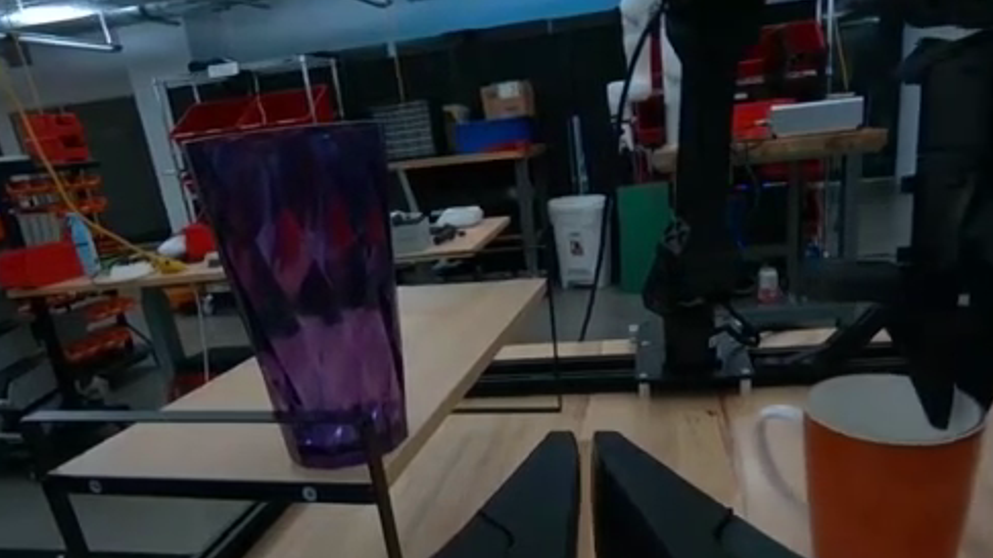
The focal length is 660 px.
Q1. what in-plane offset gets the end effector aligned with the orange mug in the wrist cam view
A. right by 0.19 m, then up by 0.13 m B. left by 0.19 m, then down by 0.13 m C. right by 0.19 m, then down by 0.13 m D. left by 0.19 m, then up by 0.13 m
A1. C

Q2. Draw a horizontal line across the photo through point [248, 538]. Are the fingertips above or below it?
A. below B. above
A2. B

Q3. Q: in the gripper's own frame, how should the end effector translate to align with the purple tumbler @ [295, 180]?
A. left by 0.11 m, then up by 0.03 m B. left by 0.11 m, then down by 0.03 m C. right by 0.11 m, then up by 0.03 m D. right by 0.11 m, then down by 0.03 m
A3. A

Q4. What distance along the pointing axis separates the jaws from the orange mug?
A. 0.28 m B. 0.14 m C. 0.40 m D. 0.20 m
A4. D

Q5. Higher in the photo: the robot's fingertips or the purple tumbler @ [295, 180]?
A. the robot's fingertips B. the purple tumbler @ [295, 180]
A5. B

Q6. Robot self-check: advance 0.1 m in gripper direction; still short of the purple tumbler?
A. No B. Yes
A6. B

